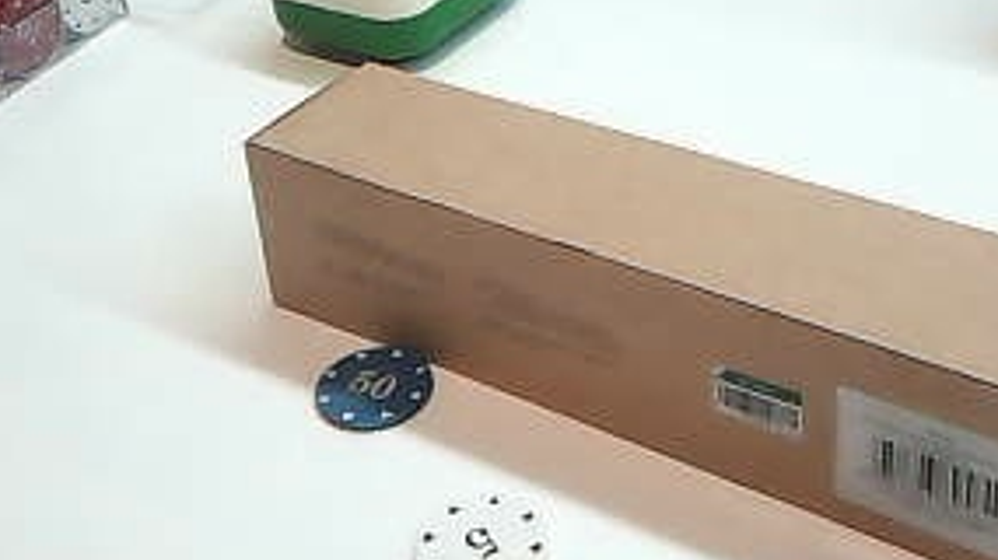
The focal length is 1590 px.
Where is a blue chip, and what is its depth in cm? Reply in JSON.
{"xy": [376, 386], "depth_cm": 51.8}
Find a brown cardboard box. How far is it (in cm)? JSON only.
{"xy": [929, 383], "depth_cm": 41.5}
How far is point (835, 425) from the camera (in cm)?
43.9
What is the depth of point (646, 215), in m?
0.479
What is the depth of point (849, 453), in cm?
44.1
